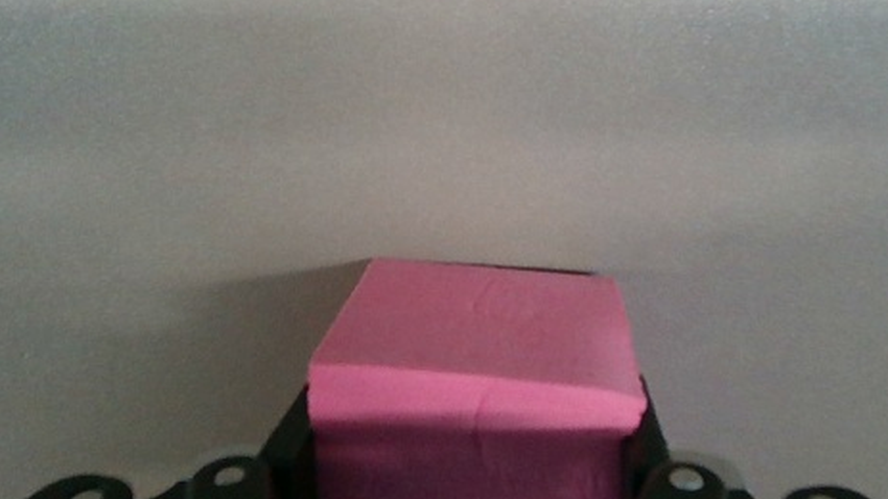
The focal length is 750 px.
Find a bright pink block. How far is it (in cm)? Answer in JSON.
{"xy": [476, 398], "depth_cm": 12.9}
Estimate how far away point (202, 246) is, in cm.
17.3
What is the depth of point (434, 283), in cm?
16.8
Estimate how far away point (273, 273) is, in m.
0.177
